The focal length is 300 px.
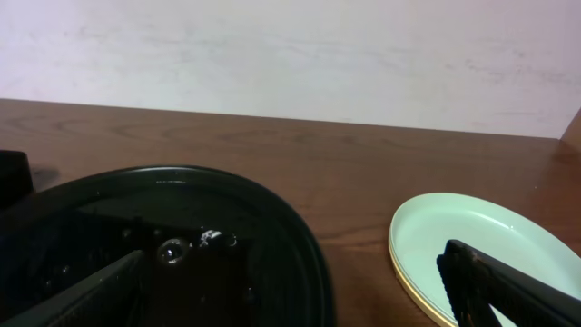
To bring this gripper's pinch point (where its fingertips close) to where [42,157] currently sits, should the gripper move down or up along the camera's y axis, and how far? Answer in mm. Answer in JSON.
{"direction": "up", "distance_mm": 42}

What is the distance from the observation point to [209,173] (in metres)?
0.40

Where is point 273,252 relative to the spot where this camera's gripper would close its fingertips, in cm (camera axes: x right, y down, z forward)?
(-1.5, 6.0, 21.7)

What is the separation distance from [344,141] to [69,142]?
0.47 meters

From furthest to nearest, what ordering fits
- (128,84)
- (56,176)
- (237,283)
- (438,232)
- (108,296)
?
(128,84), (56,176), (438,232), (237,283), (108,296)

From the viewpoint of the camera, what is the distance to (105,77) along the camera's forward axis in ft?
1.90

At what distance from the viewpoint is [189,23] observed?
1.715 ft

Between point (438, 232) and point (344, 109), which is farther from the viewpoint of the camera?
point (344, 109)

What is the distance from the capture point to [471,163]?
51.7 cm

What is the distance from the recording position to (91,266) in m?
0.28

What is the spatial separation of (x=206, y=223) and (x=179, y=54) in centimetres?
36.3

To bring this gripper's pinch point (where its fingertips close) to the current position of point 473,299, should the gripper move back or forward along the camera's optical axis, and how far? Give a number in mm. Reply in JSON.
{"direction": "back", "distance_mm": 20}

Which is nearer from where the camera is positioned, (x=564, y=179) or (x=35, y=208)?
(x=35, y=208)

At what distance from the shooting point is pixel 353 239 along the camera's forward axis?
0.34 meters

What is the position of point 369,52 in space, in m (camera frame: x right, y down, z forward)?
(0.154, -0.209, 0.558)

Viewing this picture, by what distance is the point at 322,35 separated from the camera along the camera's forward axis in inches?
21.39

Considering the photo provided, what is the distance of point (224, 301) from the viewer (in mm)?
260

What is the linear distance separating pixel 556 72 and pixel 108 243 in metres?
0.80

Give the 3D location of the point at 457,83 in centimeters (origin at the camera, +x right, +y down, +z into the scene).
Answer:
(34.1, -15.8, 58.5)

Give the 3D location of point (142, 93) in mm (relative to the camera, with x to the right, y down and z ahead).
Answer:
(-295, -140, 594)

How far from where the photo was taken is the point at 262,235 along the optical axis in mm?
331

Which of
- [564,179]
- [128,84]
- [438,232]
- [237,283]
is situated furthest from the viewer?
[128,84]

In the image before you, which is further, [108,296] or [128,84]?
[128,84]

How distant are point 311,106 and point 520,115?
1.456 feet

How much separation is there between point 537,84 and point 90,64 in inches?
34.68

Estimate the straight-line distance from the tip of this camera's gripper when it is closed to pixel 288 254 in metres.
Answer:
0.23

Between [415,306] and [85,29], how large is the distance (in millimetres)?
666
